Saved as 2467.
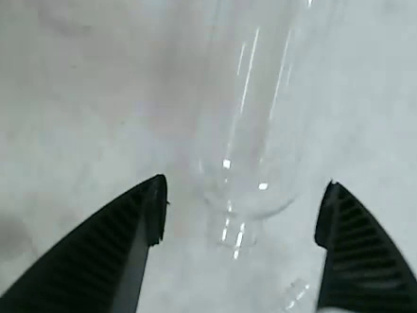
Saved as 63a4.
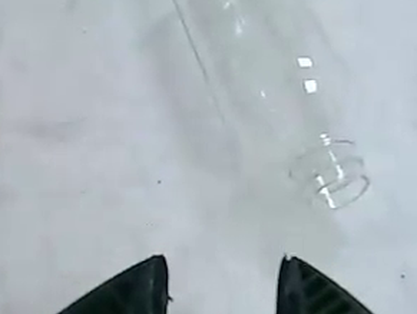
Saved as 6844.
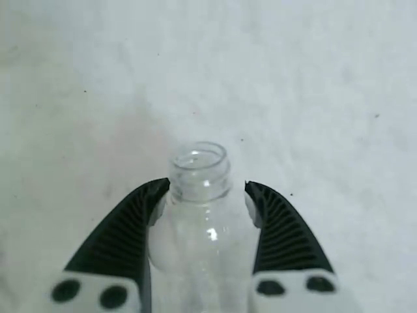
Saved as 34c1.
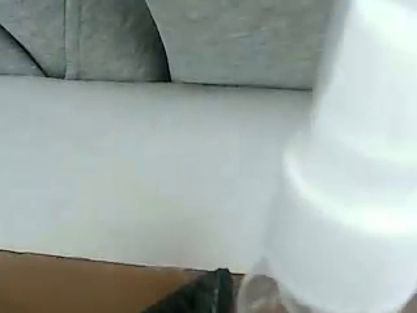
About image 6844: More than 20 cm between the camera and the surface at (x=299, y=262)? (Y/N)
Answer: N
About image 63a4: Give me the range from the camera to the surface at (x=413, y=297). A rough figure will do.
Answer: 18 cm
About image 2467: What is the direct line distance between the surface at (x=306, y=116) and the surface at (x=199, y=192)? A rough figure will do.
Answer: 6 cm
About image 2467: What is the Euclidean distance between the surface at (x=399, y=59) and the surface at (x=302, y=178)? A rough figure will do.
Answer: 7 cm
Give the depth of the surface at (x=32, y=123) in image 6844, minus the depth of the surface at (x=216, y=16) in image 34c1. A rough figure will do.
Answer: -5 cm
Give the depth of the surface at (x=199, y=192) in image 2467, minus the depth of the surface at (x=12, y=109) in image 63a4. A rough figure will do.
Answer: -5 cm
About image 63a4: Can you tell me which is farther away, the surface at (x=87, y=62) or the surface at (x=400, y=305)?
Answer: the surface at (x=87, y=62)
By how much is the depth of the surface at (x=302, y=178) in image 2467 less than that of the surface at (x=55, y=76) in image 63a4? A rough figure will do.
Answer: 5 cm
